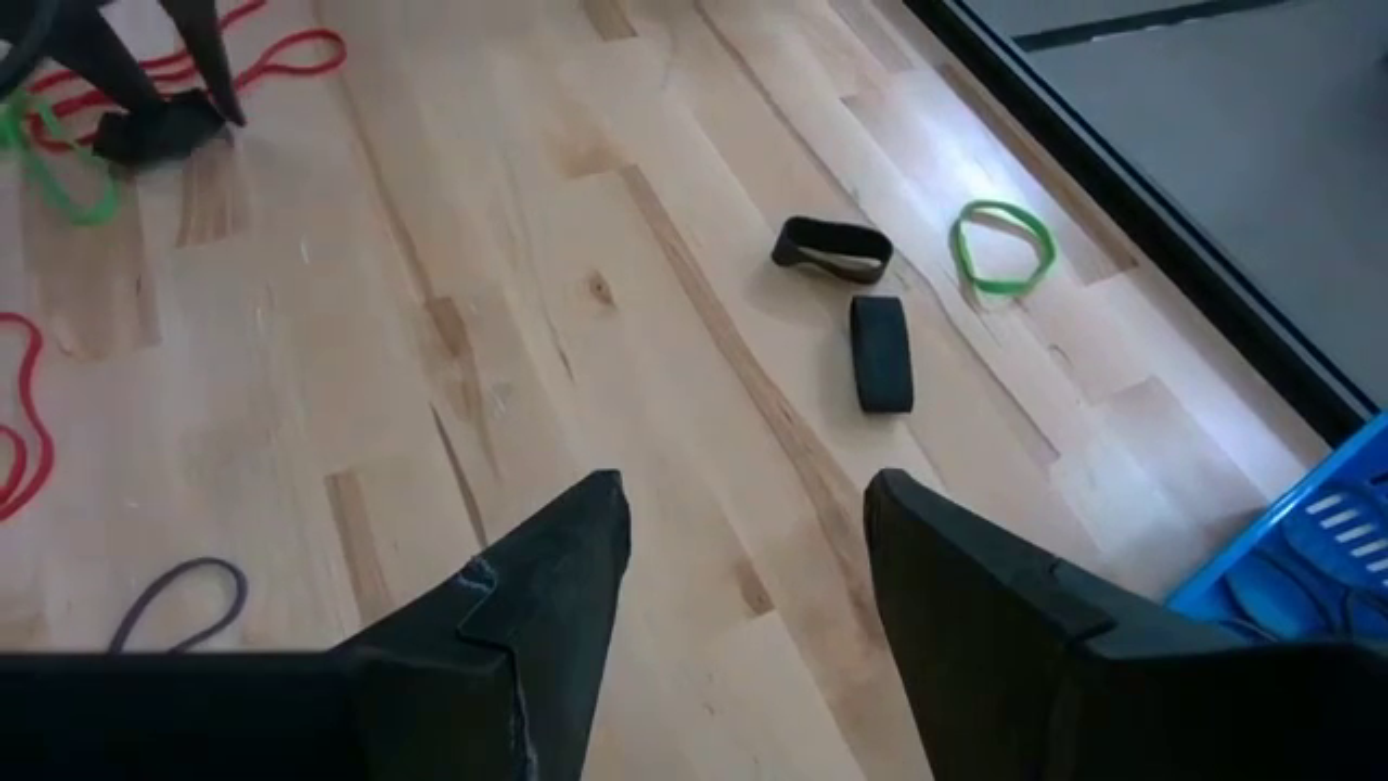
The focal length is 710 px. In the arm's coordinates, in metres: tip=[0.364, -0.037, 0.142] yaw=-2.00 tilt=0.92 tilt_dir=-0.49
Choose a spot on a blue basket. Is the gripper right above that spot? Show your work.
Blue basket: pixel (1297, 571)
Where the gripper would land: (685, 677)
Offset right in the picture ~ 0.247 m
Offset up in the picture ~ 0.045 m
Picture right, in the arm's axes = (cos(yaw), sin(yaw)) = (cos(-2.00), sin(-2.00)) = (-0.416, -0.909)
Picture up, in the arm's axes = (-sin(yaw), cos(yaw)) = (0.909, -0.416)
Move = offset right * picture right + offset up * picture up = 0.247 * (-0.416, -0.909) + 0.045 * (0.909, -0.416) = (-0.062, -0.243) m
New position = tip + move = (0.364, -0.037) + (-0.062, -0.243) = (0.302, -0.280) m
Distance to move = sqrt((-0.062)**2 + (-0.243)**2) = 0.251 m
Lined up (within 0.02 m)? 0.251 >= 0.02, so no
